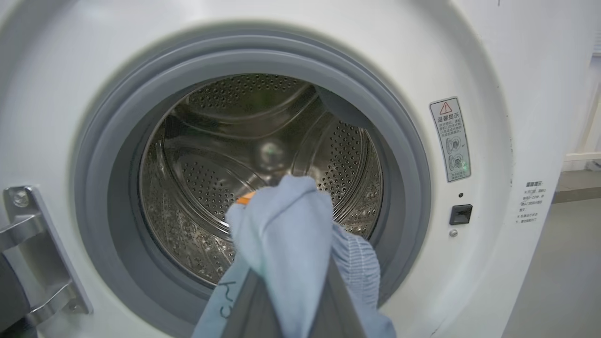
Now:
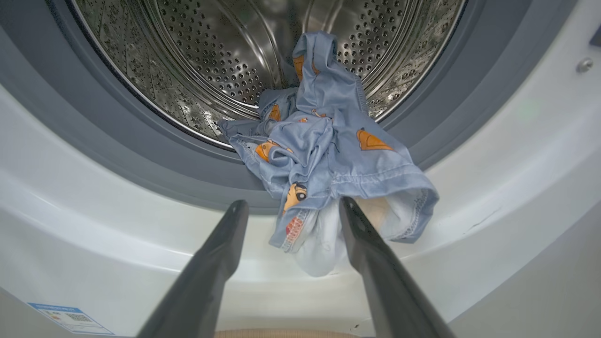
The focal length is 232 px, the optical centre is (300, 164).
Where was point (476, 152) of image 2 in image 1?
[416, 274]
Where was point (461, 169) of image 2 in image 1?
[412, 286]
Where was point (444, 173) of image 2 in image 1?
[402, 290]
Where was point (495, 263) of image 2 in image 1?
out of view
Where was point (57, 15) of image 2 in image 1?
[147, 225]
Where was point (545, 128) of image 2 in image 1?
[452, 253]
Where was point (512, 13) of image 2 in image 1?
[400, 207]
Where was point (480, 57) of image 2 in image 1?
[394, 225]
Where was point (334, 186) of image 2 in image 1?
hidden
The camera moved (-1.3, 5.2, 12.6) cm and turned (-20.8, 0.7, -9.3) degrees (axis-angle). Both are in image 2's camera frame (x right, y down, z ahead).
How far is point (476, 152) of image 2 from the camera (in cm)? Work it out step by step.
Same point in image 1: (416, 274)
Lens distortion: small
Without the rotation = (416, 274) rotated by (20.8, -0.7, 9.3) degrees = (390, 197)
Shift in x = 390 - 476 = -86 px
Pixels from centre = 390 - 300 = 90 px
Depth = (focal length * move right - pixels from centre * move ahead) / shift = (232 * (-1.3) - 90 * 12.6) / (-86) = (-301.6 - 1134) / (-86) = -1435.6 / (-86) = 16.7 cm
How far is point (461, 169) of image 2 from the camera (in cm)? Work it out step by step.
Same point in image 1: (412, 286)
Lens distortion: small
Without the rotation = (412, 286) rotated by (20.8, -0.7, 9.3) degrees = (383, 206)
Shift in x = 383 - 461 = -78 px
Pixels from centre = 383 - 300 = 83 px
Depth = (focal length * move right - pixels from centre * move ahead) / shift = (232 * (-1.3) - 83 * 12.6) / (-78) = (-301.6 - 1045.8) / (-78) = -1347.4 / (-78) = 17.3 cm
